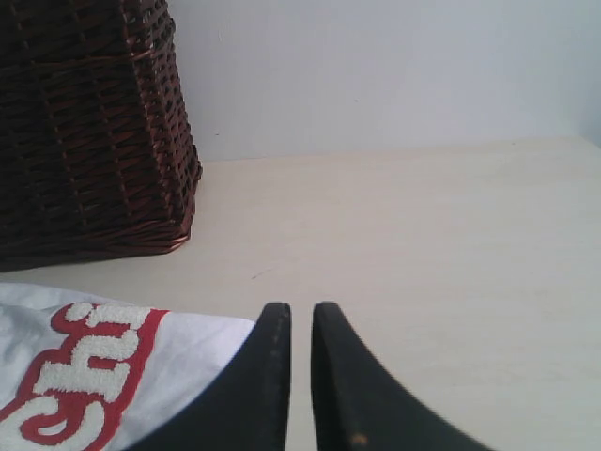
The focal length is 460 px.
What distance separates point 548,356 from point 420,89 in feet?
1.37

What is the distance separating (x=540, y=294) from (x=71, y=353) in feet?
1.25

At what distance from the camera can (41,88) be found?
16.13 inches

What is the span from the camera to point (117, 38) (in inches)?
15.82

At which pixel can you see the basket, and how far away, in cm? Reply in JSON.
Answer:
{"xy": [84, 121], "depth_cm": 43.0}

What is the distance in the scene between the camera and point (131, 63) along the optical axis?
0.41m

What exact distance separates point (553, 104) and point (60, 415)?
2.290 feet

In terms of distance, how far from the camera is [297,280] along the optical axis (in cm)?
44.5

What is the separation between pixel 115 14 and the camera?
0.39 metres

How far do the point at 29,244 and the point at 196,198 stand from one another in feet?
0.65

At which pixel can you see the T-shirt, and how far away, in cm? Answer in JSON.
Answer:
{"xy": [189, 363], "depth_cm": 33.3}

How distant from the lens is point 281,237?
0.52 metres

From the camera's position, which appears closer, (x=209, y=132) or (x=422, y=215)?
(x=422, y=215)

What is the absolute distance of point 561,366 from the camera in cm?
33.7

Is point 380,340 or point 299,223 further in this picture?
point 299,223

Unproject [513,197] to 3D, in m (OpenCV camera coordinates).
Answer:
(0.256, -0.011, 0.556)

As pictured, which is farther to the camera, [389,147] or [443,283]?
[389,147]

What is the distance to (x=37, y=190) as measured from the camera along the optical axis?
1.500ft

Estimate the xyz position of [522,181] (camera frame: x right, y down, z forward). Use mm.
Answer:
(283, -32, 591)
